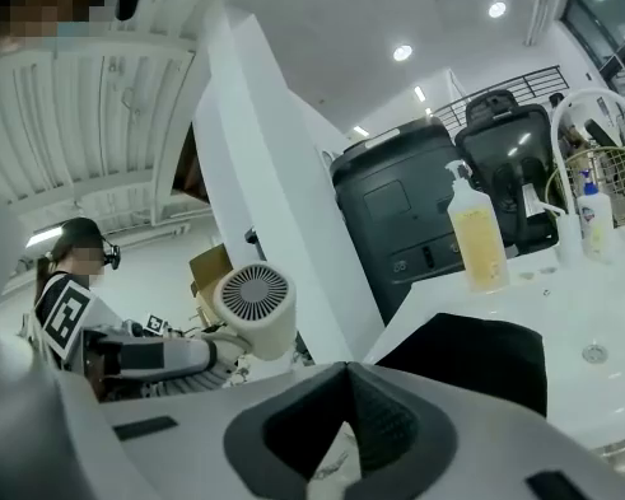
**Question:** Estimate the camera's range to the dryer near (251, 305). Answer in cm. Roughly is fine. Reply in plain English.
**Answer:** The photo places the dryer near (251, 305) at a depth of 16 centimetres.

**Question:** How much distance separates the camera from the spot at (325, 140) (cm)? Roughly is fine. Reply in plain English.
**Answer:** From the lens, the spot at (325, 140) is about 282 centimetres away.

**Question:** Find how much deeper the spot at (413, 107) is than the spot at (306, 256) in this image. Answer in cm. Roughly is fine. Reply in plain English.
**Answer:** Subtracting the depth of the spot at (306, 256) from that of the spot at (413, 107) gives 381 centimetres.

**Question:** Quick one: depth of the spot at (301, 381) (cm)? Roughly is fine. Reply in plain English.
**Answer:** The spot at (301, 381) sits 8 centimetres from the camera.

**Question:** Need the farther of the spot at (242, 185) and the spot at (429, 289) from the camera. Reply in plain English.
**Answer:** Comparing the spot at (429, 289) and the spot at (242, 185), the more distant object is the spot at (242, 185).

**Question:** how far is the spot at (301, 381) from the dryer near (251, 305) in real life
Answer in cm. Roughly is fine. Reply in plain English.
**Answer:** The distance from the dryer near (251, 305) to the spot at (301, 381) is 10 centimetres.

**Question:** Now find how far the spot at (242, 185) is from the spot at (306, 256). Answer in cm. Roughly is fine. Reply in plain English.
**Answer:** A straight line from the spot at (306, 256) to the spot at (242, 185) would be 39 centimetres long.

